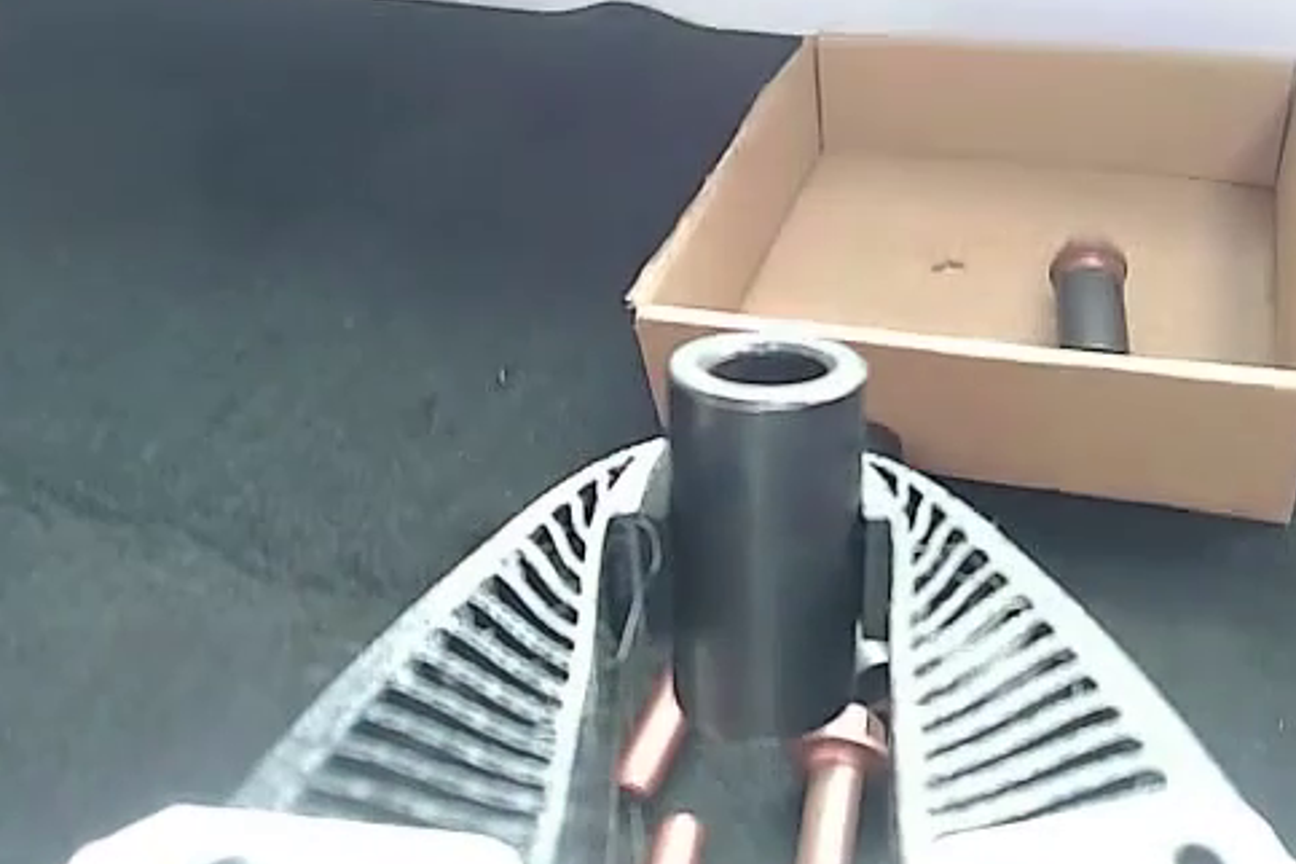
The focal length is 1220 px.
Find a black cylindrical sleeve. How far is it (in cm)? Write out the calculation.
Pixel: (763, 529)
Endpoints: (762, 739), (768, 334)
Size in the image = √((768 - 762)² + (739 - 334)²) = 405 px
True size ≈ 3.9 cm
Distance = focal length × true size / size in the image = 1220 × 3.9 / 405 = 11.7 cm
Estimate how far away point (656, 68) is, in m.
0.49
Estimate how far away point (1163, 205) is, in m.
0.38
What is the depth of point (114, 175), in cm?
46.7
